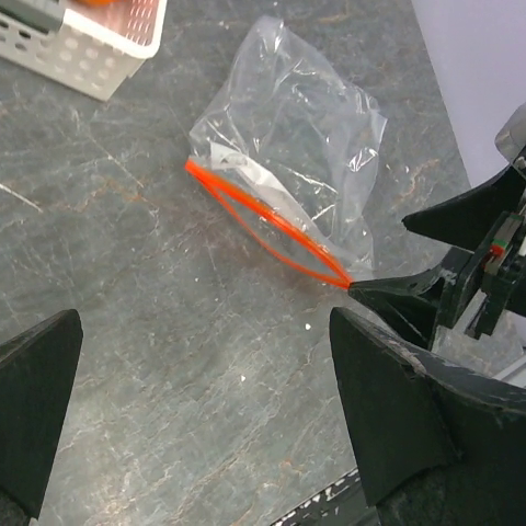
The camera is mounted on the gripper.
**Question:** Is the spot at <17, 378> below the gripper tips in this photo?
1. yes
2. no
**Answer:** 1.

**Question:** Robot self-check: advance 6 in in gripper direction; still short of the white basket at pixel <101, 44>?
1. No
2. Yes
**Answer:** 2.

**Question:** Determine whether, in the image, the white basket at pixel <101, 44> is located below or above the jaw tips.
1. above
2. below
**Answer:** 1.

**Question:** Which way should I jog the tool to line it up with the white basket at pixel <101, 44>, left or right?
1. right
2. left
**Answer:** 2.

